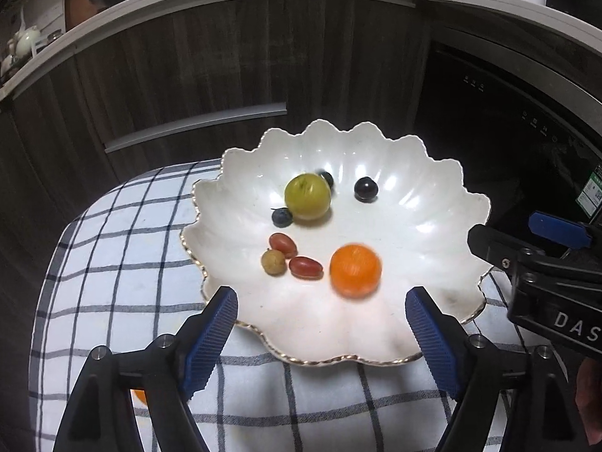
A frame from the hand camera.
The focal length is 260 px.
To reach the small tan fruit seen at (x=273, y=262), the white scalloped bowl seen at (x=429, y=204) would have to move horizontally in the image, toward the left.
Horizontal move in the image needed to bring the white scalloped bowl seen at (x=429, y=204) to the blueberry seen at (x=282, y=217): left.
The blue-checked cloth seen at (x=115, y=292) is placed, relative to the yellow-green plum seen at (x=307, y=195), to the left in this shot.
